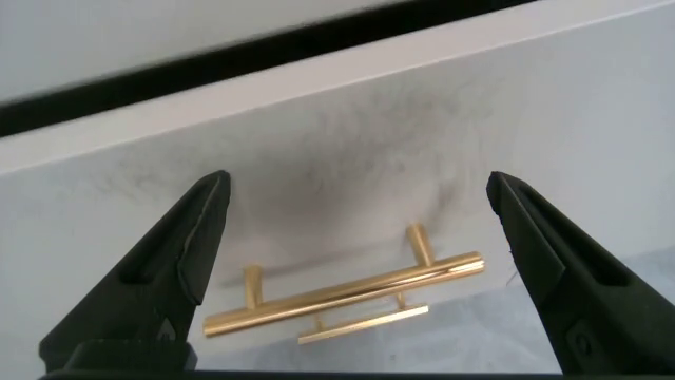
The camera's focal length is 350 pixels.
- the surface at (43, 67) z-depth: 13.2cm
